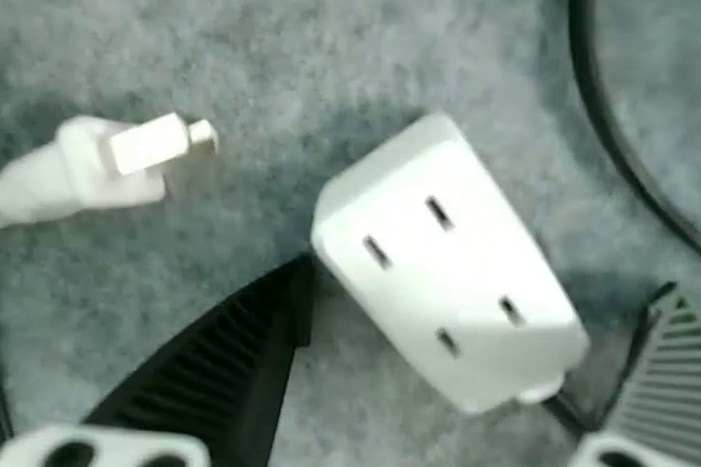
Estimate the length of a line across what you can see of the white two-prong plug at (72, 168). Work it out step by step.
Physical size ≈ 1.5 cm
Opposite edges: (63, 122), (81, 209)
Apparent size = √((81 − 63)² + (209 − 122)²) = 89 px
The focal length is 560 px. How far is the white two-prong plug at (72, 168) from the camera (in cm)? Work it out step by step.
Distance = focal length × physical size ÷ apparent size = 560 × 1.5 ÷ 89 = 9.4 cm
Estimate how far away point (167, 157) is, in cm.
9.6
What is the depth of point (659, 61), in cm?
9.3
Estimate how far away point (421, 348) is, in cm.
9.5
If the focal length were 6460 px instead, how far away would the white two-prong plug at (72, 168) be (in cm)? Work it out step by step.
Distance = focal length × physical size ÷ apparent size = 6460 × 1.5 ÷ 89 = 108.9 cm
